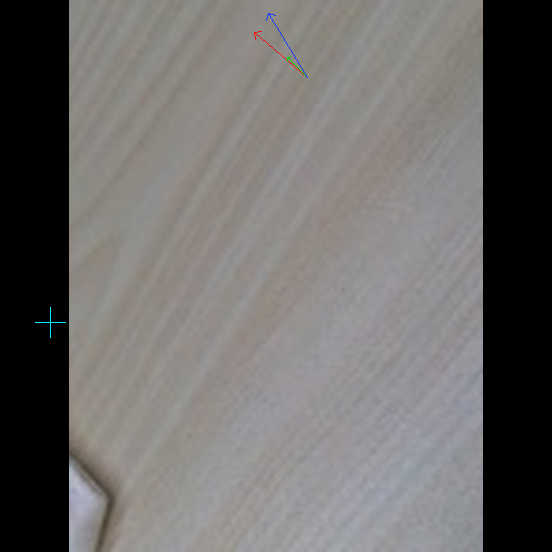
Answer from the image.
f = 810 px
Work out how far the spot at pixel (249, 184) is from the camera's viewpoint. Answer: 17.6 cm
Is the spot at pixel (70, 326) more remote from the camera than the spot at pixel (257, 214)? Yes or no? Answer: yes
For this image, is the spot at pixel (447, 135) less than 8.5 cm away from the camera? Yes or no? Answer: no
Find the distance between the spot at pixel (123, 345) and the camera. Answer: 19.2 cm
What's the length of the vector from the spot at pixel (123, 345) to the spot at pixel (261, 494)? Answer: 5.6 cm
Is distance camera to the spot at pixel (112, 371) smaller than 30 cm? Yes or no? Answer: yes
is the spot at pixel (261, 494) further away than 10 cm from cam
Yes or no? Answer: yes
